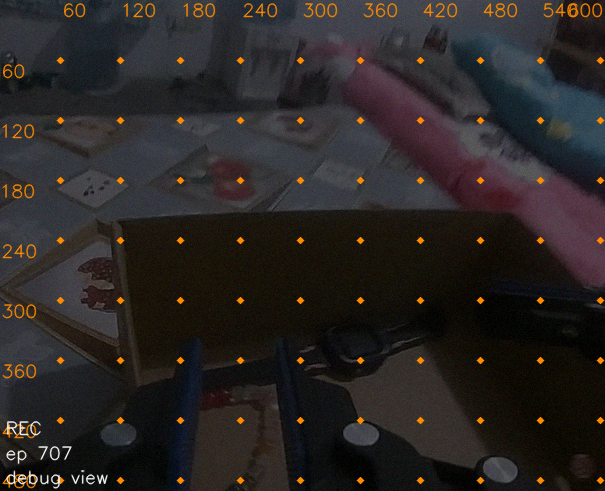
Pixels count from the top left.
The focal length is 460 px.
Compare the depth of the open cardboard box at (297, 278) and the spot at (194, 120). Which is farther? the spot at (194, 120)
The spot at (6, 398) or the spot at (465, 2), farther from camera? the spot at (465, 2)
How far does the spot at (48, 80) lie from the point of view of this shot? 1.80m
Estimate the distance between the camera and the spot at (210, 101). 1.97m
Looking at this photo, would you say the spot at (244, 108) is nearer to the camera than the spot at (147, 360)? no
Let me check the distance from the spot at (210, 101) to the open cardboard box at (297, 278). 1.84m
